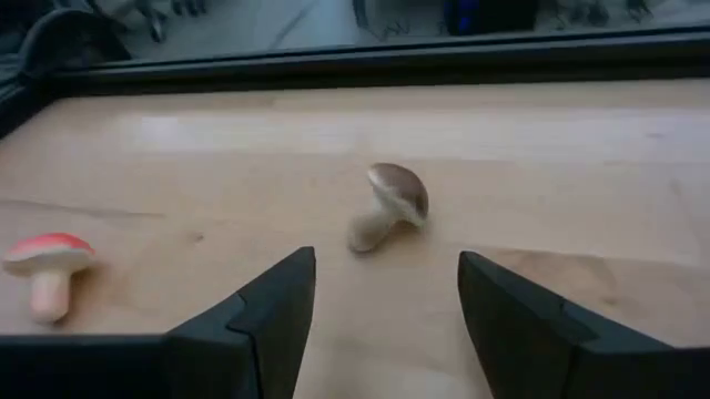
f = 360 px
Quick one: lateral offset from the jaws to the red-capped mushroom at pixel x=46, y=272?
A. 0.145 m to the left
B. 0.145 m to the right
A
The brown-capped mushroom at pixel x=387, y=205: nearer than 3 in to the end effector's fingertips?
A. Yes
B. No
A
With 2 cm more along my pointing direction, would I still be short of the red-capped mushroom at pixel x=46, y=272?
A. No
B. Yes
B
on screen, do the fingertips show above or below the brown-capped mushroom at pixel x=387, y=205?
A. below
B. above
A
